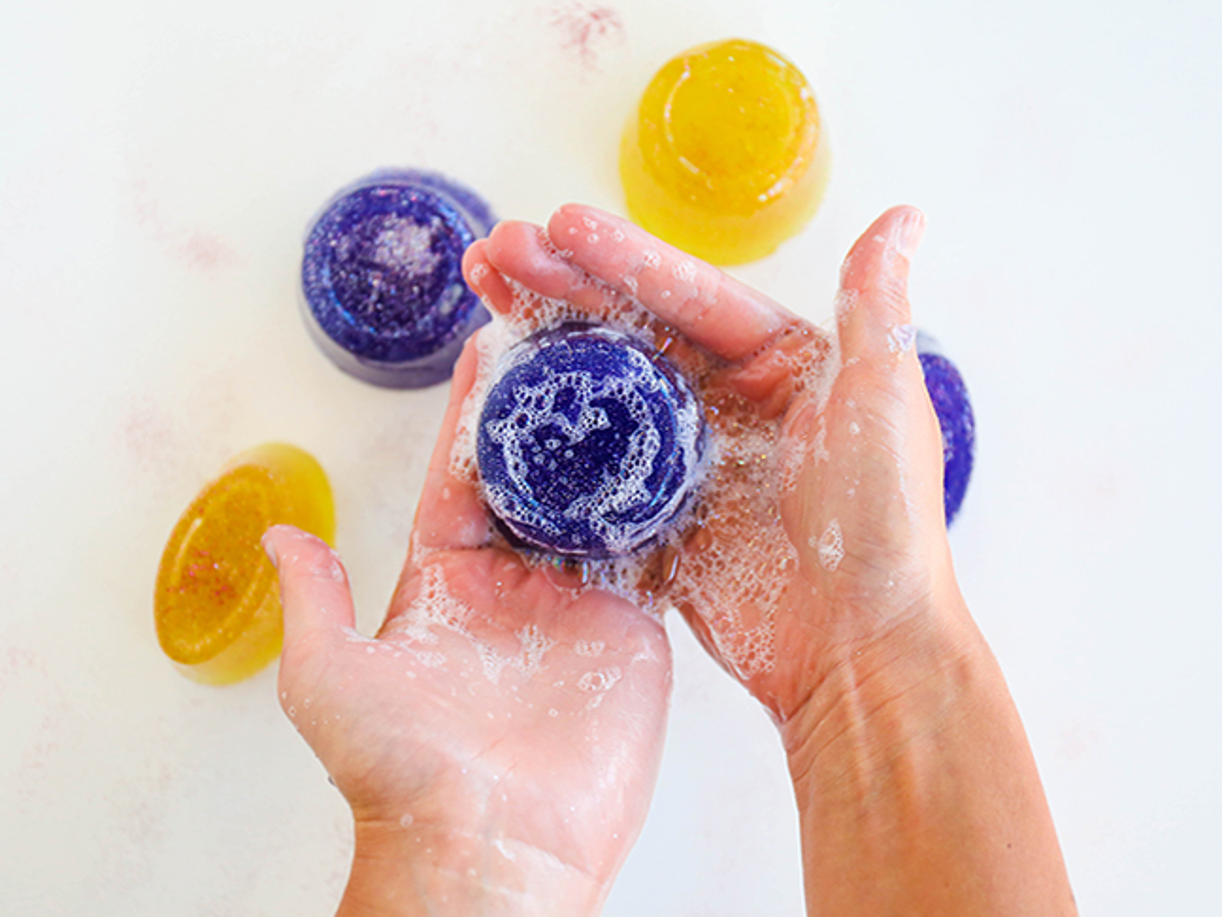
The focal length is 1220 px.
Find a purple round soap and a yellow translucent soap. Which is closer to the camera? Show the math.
Purple round soap: pixel (587, 442), depth ≈ 31.3 cm
Yellow translucent soap: pixel (236, 563), depth ≈ 37.6 cm
Compare the depths: 31.3 < 37.6
Closer to the camera: purple round soap
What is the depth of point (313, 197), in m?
0.41
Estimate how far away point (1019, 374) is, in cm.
40.8
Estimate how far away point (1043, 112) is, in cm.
41.8
